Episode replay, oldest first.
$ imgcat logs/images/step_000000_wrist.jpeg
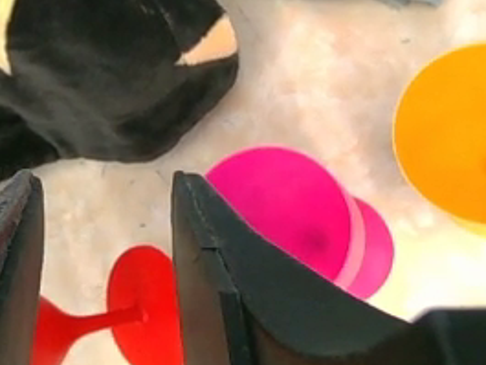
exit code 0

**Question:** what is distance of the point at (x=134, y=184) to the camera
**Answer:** 568 millimetres

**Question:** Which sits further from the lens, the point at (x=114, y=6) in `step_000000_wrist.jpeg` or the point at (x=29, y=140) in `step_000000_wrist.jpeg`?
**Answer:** The point at (x=29, y=140) in `step_000000_wrist.jpeg`

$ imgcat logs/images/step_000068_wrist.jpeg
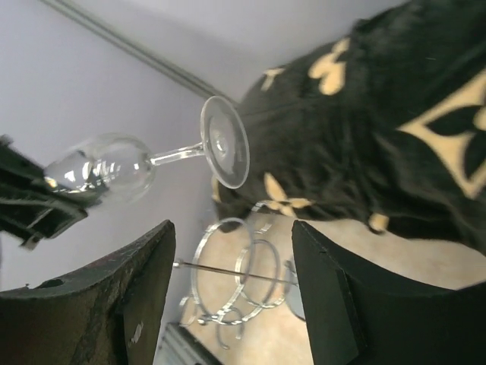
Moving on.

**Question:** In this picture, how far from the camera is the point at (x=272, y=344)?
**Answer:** 605 millimetres

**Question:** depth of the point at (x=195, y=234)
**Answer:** 969 millimetres

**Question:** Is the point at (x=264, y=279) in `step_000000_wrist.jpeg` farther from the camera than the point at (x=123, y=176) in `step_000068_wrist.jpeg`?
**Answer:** Nope

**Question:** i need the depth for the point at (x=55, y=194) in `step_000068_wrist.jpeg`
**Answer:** 268 millimetres

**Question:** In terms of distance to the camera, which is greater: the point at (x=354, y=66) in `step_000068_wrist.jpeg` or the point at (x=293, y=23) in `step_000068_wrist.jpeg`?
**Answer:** The point at (x=293, y=23) in `step_000068_wrist.jpeg`

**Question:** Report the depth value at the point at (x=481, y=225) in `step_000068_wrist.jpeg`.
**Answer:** 329 millimetres

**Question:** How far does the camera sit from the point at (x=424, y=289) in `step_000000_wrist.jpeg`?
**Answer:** 497 millimetres

